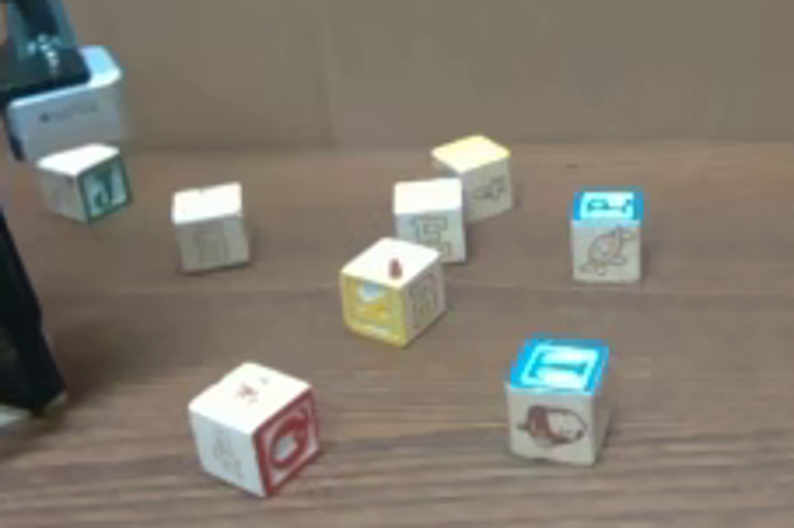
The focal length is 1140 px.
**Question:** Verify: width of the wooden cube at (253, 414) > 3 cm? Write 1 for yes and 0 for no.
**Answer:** 1

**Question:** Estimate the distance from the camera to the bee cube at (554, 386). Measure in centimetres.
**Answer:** 38.4

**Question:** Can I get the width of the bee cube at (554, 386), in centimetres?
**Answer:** 3.4

